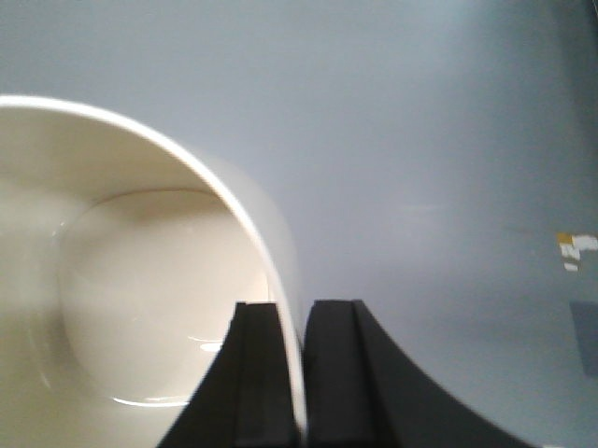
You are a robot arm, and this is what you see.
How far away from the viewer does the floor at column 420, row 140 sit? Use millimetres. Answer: 1374 millimetres.
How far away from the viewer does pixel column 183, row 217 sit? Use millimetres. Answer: 169 millimetres.
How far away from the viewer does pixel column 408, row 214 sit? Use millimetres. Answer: 1240 millimetres.
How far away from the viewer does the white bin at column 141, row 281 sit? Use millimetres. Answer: 168 millimetres.
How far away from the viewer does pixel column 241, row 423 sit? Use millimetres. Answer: 73 millimetres.
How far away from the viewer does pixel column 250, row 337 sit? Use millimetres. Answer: 96 millimetres.
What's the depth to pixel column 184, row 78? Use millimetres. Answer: 1550 millimetres.
